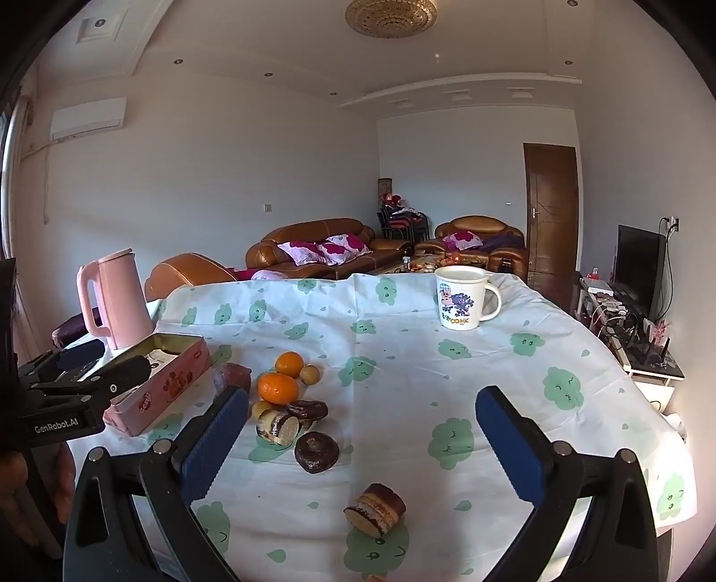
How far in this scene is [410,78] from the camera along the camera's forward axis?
2.800 meters

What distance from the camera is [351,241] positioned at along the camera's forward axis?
3392 millimetres

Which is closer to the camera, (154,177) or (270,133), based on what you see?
(154,177)

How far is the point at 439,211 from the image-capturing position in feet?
14.204

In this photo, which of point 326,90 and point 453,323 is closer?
point 453,323

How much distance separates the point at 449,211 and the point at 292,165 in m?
2.624

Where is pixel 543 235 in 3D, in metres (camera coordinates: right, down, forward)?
(2.883, -1.149, 3.539)

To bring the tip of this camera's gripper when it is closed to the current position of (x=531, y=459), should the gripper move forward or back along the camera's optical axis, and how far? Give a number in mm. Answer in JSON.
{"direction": "back", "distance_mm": 69}

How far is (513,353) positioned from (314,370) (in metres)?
0.280

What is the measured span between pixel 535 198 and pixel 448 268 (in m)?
4.239

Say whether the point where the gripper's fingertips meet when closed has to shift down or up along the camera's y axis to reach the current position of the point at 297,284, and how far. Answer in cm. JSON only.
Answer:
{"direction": "up", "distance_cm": 9.0}

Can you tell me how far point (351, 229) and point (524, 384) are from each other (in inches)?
146.01

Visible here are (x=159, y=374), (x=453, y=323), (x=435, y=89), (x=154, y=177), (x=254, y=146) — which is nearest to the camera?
(x=159, y=374)

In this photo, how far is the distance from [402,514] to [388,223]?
4510mm

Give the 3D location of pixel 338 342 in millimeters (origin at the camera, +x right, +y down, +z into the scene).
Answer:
(-36, 54, 441)

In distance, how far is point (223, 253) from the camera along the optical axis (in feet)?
8.606

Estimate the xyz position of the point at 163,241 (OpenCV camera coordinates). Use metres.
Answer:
(-1.865, -0.632, 2.046)

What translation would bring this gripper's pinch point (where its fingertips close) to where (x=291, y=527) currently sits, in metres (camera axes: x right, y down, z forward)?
(-0.054, 0.131, 0.027)

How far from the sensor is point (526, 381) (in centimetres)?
29.3

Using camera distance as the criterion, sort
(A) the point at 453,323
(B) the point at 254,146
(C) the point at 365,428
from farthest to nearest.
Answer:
(B) the point at 254,146
(A) the point at 453,323
(C) the point at 365,428

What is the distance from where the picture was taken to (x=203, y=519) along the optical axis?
14.8 centimetres

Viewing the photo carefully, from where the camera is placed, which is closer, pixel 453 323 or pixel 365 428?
pixel 365 428

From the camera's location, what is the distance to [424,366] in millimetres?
365

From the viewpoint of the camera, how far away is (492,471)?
190mm

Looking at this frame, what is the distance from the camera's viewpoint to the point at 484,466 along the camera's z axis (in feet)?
0.650

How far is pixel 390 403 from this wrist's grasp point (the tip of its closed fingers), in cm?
18.7

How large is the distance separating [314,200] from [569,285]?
4009 mm
